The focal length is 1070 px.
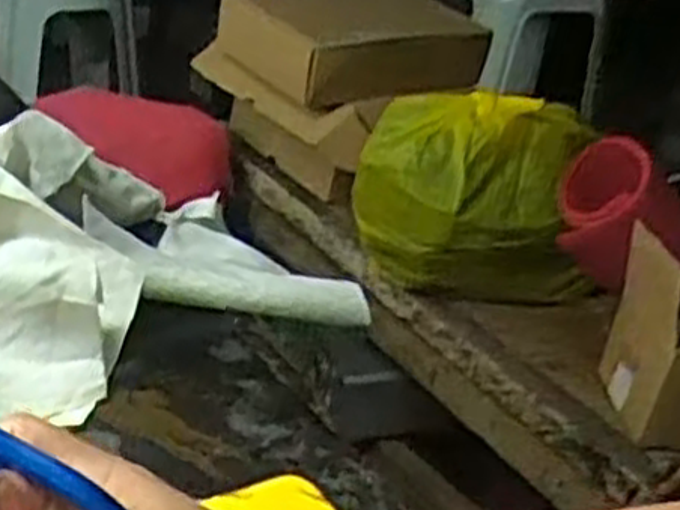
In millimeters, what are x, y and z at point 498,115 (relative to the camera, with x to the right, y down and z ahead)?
(154, -138, 1149)

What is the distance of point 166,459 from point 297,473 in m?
0.06

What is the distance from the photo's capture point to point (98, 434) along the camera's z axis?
20.43 inches

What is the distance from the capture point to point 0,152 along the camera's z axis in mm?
627

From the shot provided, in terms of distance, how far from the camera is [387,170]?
1145 mm

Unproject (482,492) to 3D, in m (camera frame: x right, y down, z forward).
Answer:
(0.179, 0.305, 1.407)

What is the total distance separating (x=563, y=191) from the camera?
43.47 inches

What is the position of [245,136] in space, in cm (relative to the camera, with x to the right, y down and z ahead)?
(-12.8, -15.8, 145.9)

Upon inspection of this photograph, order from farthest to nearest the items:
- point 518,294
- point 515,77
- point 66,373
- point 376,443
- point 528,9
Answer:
point 515,77, point 528,9, point 376,443, point 518,294, point 66,373

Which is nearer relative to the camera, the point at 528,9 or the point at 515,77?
the point at 528,9

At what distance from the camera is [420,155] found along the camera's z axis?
3.679ft

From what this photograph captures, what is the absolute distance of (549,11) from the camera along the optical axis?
208.6 centimetres

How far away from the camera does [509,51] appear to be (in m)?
2.26

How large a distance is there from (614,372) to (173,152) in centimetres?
71.5

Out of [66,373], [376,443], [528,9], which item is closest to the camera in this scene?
[66,373]

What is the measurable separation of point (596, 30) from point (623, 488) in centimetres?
128.3

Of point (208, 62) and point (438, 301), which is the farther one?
point (208, 62)

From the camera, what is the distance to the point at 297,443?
0.53 meters

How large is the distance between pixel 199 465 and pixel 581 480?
62.7 centimetres

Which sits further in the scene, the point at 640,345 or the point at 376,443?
the point at 376,443

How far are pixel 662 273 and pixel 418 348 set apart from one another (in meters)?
0.28

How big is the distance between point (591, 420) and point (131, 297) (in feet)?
2.00

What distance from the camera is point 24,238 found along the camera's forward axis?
582 mm
